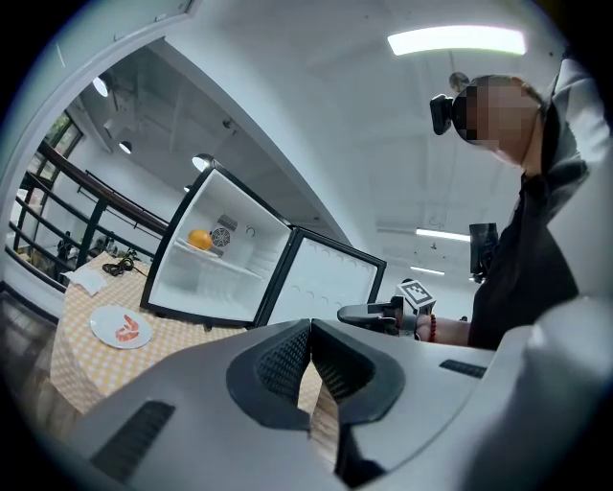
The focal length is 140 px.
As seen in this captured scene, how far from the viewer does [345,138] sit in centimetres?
224.4

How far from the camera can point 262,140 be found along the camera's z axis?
4.250ft

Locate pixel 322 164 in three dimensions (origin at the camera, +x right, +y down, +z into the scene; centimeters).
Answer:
(20.6, -120.4, 195.8)

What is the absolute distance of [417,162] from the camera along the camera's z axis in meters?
2.148

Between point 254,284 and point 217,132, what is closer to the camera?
point 254,284

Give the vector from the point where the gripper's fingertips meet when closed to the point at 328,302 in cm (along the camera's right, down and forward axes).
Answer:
(7.1, 17.3, 44.6)

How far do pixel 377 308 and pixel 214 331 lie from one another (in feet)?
1.684

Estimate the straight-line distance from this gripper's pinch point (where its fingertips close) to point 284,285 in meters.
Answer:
0.474

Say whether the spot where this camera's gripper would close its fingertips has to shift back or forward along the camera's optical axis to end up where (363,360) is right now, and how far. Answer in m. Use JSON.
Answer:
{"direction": "back", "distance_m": 0.053}

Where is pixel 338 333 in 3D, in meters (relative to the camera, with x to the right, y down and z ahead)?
(0.019, 0.055, 0.082)

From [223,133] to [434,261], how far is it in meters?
7.480

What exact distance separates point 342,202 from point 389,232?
265.7cm

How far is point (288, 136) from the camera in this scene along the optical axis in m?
1.437

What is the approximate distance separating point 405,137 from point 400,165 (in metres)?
0.595

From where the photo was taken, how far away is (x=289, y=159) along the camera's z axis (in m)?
1.499

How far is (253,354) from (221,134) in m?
3.769

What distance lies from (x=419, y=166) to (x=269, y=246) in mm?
3179

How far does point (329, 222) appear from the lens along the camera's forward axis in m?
2.519

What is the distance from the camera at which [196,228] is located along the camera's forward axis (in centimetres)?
52.0

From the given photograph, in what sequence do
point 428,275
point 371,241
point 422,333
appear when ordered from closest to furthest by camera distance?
point 422,333, point 371,241, point 428,275

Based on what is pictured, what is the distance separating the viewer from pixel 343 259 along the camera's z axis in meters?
0.603

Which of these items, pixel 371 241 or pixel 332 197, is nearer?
pixel 332 197

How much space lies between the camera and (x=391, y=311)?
242 mm

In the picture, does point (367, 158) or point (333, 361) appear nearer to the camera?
point (333, 361)

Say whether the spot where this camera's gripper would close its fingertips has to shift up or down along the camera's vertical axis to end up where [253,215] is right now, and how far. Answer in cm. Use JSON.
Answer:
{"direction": "up", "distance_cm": 18.6}

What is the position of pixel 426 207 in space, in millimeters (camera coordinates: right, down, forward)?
(2878, -941, 2884)

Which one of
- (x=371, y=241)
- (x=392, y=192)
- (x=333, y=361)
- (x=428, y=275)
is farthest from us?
(x=428, y=275)
